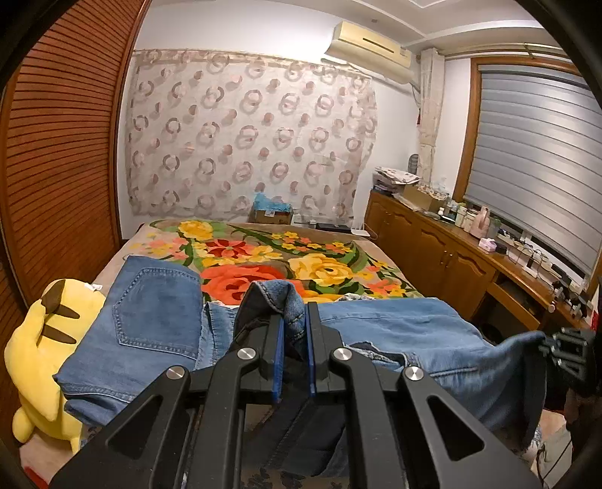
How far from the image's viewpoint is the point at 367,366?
0.068 m

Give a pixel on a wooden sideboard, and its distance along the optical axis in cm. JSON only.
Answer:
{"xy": [452, 256], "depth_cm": 127.8}

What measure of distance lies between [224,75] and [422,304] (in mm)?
1975

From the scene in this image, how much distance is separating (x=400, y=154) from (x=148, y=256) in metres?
2.299

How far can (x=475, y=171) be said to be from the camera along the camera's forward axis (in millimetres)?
1418

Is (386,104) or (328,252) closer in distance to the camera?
(328,252)

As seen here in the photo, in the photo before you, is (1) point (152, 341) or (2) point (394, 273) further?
(2) point (394, 273)

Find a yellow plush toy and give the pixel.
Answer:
(41, 354)

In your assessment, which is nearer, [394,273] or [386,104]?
[394,273]

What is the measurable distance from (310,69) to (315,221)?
1.396m

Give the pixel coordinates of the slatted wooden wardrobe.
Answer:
[57,151]

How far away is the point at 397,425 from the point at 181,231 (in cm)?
124.7

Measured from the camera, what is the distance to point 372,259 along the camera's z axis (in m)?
1.247

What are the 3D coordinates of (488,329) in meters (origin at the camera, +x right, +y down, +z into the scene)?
(1.330, 0.527, 1.126)

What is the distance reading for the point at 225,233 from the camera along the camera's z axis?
47.86 inches

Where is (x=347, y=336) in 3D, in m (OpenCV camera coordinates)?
(0.077, 0.123, 0.323)

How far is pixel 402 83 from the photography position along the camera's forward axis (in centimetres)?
166.1

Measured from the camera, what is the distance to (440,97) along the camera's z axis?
148.5 centimetres

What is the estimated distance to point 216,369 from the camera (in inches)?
2.58

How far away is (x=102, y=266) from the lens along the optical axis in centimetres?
78.1

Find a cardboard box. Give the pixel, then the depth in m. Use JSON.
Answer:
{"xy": [271, 214], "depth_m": 1.815}

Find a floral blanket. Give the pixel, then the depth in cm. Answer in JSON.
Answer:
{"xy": [286, 260], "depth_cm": 107.8}
